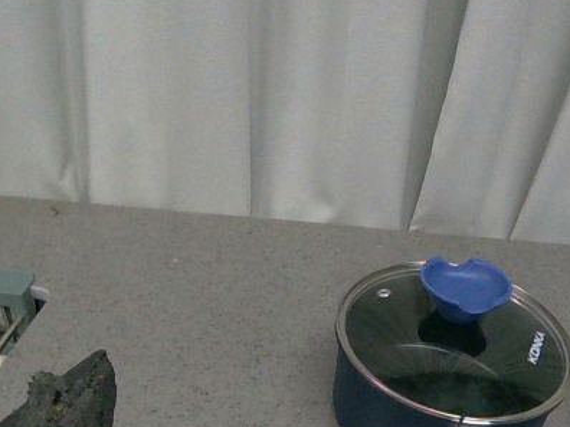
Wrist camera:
camera range to the spot at x=537, y=97 ... 64.4 centimeters
camera range to the spot at x=140, y=242 ... 66.6 centimeters
camera range to the spot at x=564, y=278 ... 64.7 centimeters
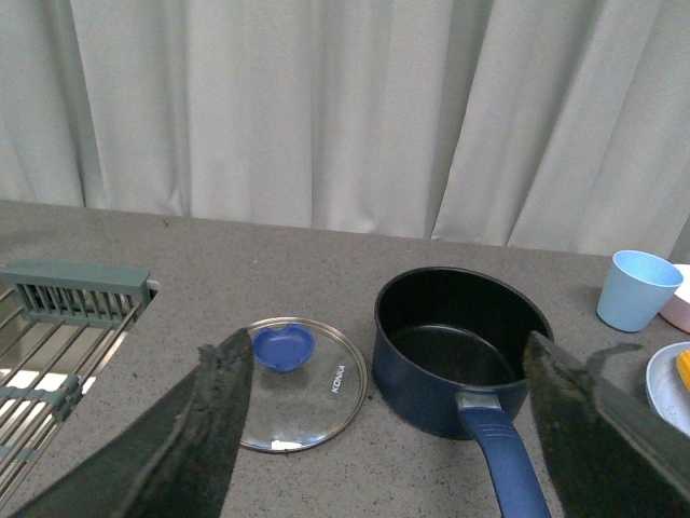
camera range to the spot at x=527, y=310 ... 45.1 centimeters
camera range to the spot at x=372, y=207 ... 70.0 centimeters
camera range to the spot at x=135, y=274 ... 58.7 centimeters
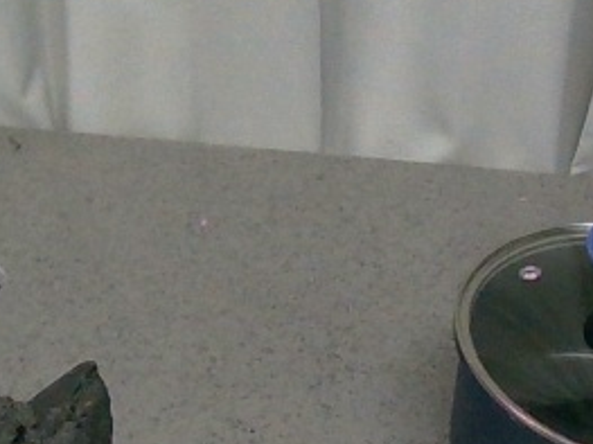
camera range to the spot at x=291, y=361 ... 52.3 centimeters
camera range to the spot at x=291, y=210 ... 65.9 centimeters
camera range to the spot at x=420, y=305 ... 56.8 centimeters
